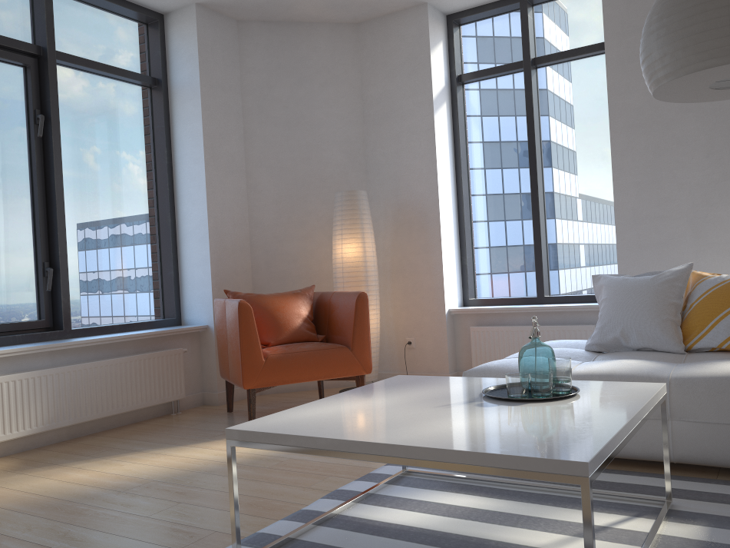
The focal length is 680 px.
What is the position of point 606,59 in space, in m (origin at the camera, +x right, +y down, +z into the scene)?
(1.63, -1.45, 4.63)

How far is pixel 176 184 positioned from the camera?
206 inches

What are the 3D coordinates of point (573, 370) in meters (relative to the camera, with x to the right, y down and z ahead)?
(0.93, 0.43, 3.05)

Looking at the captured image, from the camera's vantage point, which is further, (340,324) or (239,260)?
(239,260)

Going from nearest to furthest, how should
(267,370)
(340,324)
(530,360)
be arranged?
(530,360) < (267,370) < (340,324)

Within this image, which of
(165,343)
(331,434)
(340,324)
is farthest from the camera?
(165,343)

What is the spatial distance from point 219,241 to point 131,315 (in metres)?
0.84

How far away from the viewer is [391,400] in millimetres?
2387

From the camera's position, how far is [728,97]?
252cm

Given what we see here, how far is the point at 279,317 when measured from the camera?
4498 millimetres

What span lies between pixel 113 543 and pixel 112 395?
208 centimetres

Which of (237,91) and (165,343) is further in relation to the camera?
(237,91)

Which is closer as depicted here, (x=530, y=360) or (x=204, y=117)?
(x=530, y=360)

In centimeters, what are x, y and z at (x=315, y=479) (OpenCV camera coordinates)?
(-22, 91, 301)

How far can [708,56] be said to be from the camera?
210cm

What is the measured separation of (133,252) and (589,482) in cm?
422

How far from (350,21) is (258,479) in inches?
156

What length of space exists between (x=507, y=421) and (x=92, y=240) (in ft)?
12.1

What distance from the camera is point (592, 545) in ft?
4.93

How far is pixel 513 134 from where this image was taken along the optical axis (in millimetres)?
5470

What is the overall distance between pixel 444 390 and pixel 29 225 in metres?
3.14

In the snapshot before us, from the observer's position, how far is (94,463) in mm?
3527

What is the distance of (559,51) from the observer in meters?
5.26
